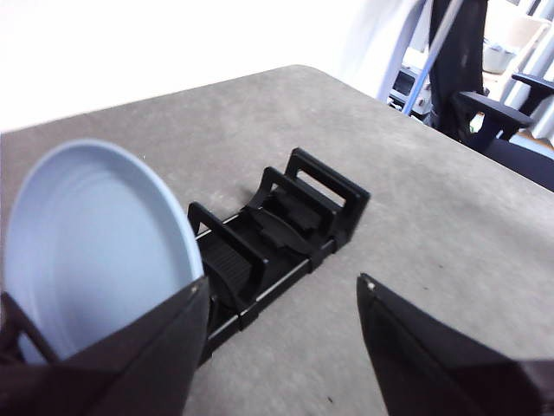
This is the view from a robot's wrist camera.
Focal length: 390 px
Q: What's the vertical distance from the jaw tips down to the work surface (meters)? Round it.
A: About 0.23 meters
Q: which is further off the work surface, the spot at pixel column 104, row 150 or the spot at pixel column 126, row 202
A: The spot at pixel column 104, row 150
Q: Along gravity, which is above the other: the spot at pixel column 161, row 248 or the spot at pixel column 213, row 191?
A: The spot at pixel column 161, row 248
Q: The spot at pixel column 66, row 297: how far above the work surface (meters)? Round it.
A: About 0.05 meters
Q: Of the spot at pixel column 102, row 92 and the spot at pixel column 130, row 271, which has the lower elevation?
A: The spot at pixel column 102, row 92
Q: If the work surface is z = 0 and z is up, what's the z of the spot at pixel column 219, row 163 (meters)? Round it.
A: About 0.00 meters
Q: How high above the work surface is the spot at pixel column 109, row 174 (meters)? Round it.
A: About 0.15 meters
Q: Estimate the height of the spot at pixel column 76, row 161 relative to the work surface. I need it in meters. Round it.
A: About 0.15 meters
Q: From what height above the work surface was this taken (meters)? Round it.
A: About 0.34 meters
